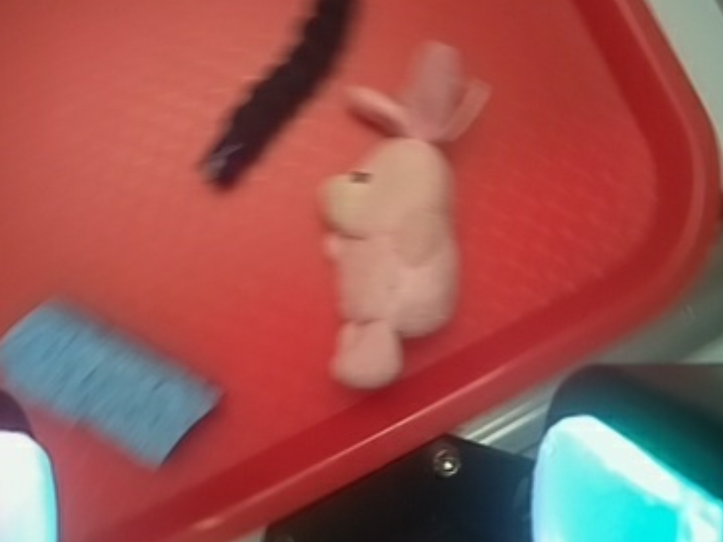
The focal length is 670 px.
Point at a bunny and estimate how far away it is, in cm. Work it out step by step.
Location: (389, 212)
Endpoints: (323, 203), (452, 224)
Size in pixels = √((452 − 323)² + (224 − 203)²) = 131 px
Actual size ≈ 4.2 cm
Distance = focal length × actual size / size in pixels = 670 × 4.2 / 131 = 21.5 cm
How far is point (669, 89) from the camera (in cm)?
23.6
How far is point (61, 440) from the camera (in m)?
0.225
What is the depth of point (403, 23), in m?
0.250
